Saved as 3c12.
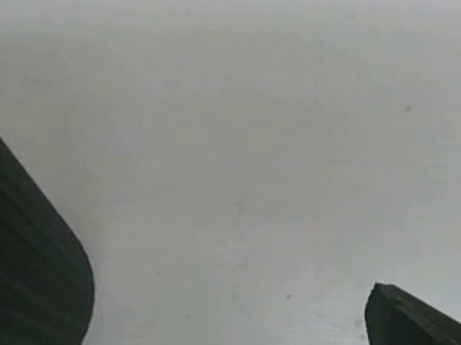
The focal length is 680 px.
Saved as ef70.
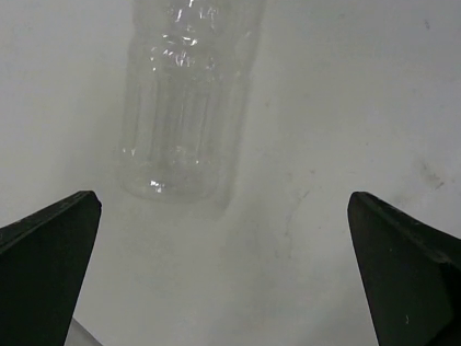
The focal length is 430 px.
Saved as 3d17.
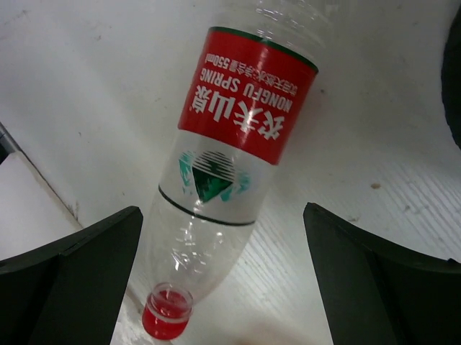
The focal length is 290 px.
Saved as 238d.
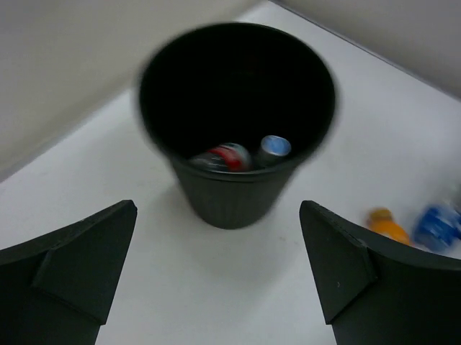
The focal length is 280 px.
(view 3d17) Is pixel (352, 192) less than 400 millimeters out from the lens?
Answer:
yes
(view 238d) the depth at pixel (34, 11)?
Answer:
Depth: 462 millimeters.
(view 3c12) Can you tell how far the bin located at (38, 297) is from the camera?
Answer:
Roughly 464 millimeters from the viewpoint.
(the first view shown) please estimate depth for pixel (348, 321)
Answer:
Its depth is about 563 millimeters.
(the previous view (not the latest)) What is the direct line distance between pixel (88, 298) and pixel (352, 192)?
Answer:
My estimate is 162 millimeters.
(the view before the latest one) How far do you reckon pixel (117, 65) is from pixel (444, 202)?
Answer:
Somewhere around 241 millimeters.
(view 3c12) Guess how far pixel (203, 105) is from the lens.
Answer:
About 668 millimeters from the camera.
